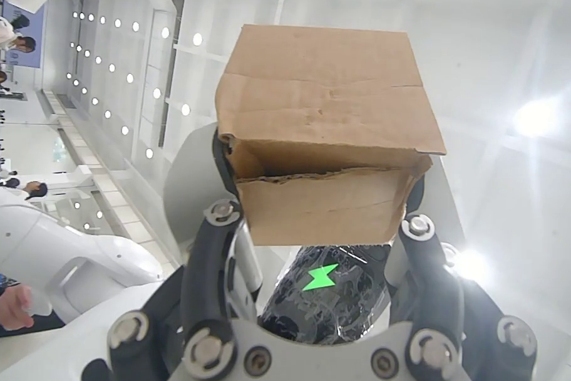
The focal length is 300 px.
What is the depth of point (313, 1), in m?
6.760
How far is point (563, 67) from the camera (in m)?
4.331
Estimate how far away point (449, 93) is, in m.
5.181
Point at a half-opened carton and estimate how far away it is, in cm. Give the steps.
Pixel: (327, 125)
Opposite edges: (220, 135), (441, 135)
Size in the image = 441 - 220 = 221 px
Actual size ≈ 7.4 cm
Distance from the camera = focal length * actual size / size in the image = 300 * 7.4 / 221 = 10.0 cm
